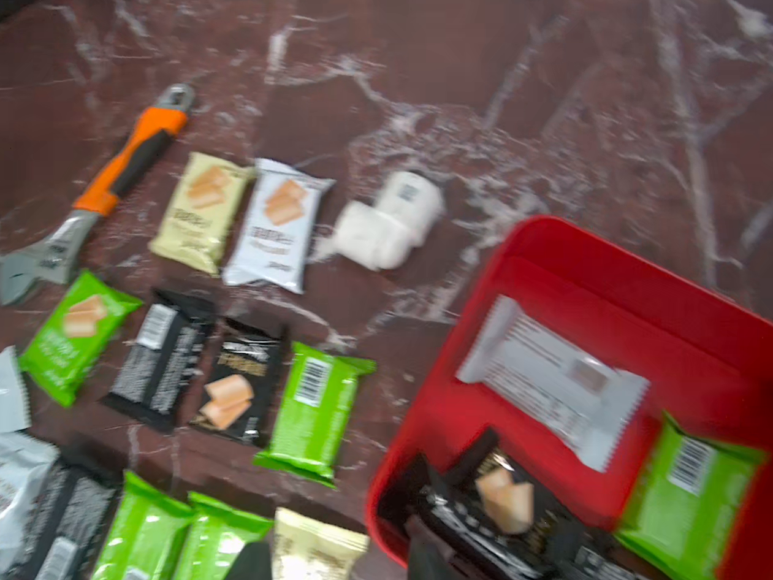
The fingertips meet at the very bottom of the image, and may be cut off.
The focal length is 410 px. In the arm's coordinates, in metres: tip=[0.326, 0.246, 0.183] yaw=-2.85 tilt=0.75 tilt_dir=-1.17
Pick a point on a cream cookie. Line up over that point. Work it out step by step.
Cream cookie: at (312, 576)
Spot straight below the gripper: (367, 494)
Error right in the image: about -0.032 m
Error up in the image: about -0.041 m
Image right, in the arm's axes = (cos(yaw), sin(yaw)) = (cos(-2.85), sin(-2.85)) = (-0.958, -0.287)
Image up, in the arm's axes = (-sin(yaw), cos(yaw)) = (0.287, -0.958)
Move = error right * image right + error up * image up = -0.032 * (-0.958, -0.287) + (-0.041) * (0.287, -0.958) = (0.019, 0.048) m
Goal = tip + move = (0.326, 0.246) + (0.019, 0.048) = (0.345, 0.294) m
Length of the move = sqrt(0.019^2 + 0.048^2) = 0.052 m
Lined up before moving (within 0.02 m)? 0.052 >= 0.02, so no
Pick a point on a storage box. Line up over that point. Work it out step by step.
Storage box: at (588, 263)
Spot straight below the gripper: (367, 494)
Error right in the image: about 0.129 m
Error up in the image: about 0.121 m
Image right, in the arm's axes = (cos(yaw), sin(yaw)) = (cos(-2.85), sin(-2.85)) = (-0.958, -0.287)
Image up, in the arm's axes = (-sin(yaw), cos(yaw)) = (0.287, -0.958)
Move = error right * image right + error up * image up = 0.129 * (-0.958, -0.287) + 0.121 * (0.287, -0.958) = (-0.089, -0.153) m
Goal = tip + move = (0.326, 0.246) + (-0.089, -0.153) = (0.237, 0.093) m
Length of the move = sqrt((-0.089)^2 + (-0.153)^2) = 0.177 m
Lined up before moving (within 0.02 m)? 0.177 >= 0.02, so no
